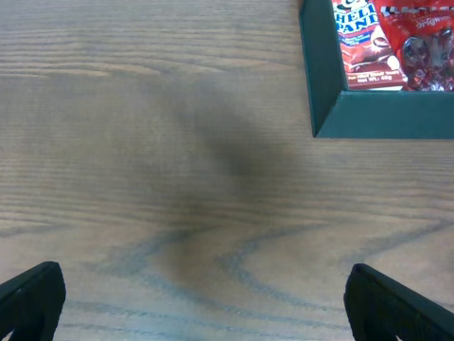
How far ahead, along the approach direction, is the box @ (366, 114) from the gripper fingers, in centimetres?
about 19.8 centimetres
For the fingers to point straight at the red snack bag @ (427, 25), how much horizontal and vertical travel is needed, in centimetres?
right by 23.4 centimetres and up by 6.9 centimetres
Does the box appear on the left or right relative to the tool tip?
right
